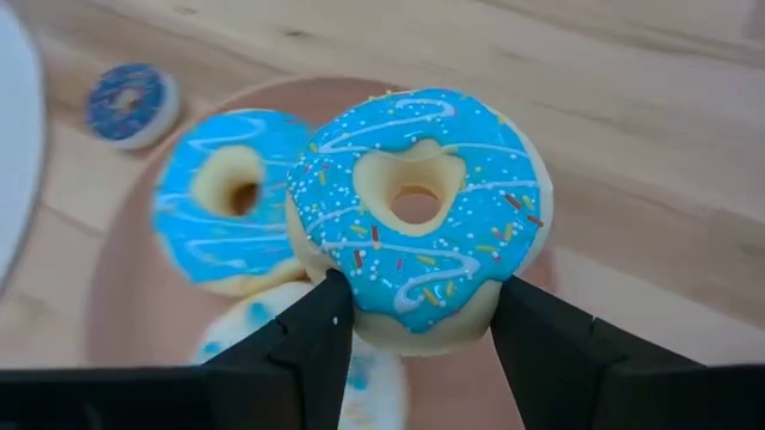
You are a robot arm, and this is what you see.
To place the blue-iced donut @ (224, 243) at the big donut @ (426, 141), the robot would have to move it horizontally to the right in the image.
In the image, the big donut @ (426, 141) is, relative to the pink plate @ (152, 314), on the right.
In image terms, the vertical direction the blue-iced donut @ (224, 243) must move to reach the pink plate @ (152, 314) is down.
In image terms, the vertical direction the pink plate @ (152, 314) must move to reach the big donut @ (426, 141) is up.
